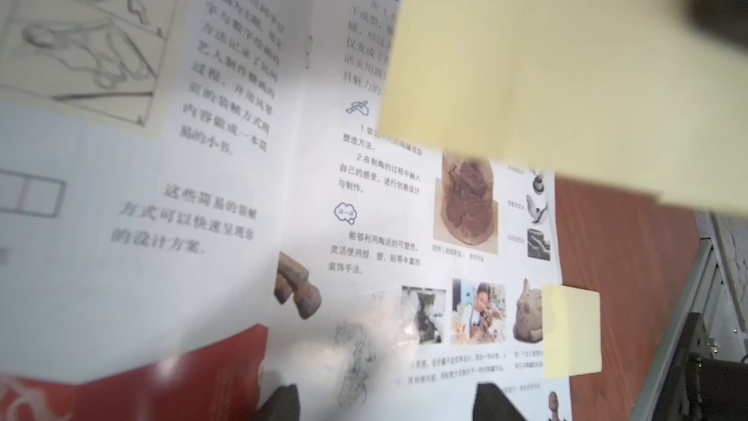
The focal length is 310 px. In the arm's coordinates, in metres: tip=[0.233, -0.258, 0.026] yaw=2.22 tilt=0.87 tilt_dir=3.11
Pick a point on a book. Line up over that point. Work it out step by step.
Book: pixel (208, 247)
Spot straight below the gripper: (360, 372)
Error right in the image ~ -0.051 m
Error up in the image ~ 0.040 m
Image right, in the arm's axes = (cos(yaw), sin(yaw)) = (cos(2.22), sin(2.22)) = (-0.605, 0.797)
Image up, in the arm's axes = (-sin(yaw), cos(yaw)) = (-0.797, -0.605)
Move = error right * image right + error up * image up = -0.051 * (-0.605, 0.797) + 0.040 * (-0.797, -0.605) = (-0.001, -0.065) m
Goal = tip + move = (0.233, -0.258) + (-0.001, -0.065) = (0.232, -0.323) m
Length of the move = sqrt((-0.001)**2 + (-0.065)**2) = 0.065 m
Lined up already (within 0.02 m)? 0.065 >= 0.02, so no
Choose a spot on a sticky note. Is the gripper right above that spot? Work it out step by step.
Sticky note: pixel (571, 306)
Spot straight below the gripper: (360, 372)
Error right in the image ~ 0.160 m
Error up in the image ~ 0.010 m
Image right, in the arm's axes = (cos(yaw), sin(yaw)) = (cos(2.22), sin(2.22)) = (-0.605, 0.797)
Image up, in the arm's axes = (-sin(yaw), cos(yaw)) = (-0.797, -0.605)
Move = error right * image right + error up * image up = 0.160 * (-0.605, 0.797) + 0.010 * (-0.797, -0.605) = (-0.105, 0.121) m
Goal = tip + move = (0.233, -0.258) + (-0.105, 0.121) = (0.128, -0.137) m
Length of the move = sqrt((-0.105)**2 + 0.121**2) = 0.160 m
Lined up (within 0.02 m)? 0.160 >= 0.02, so no
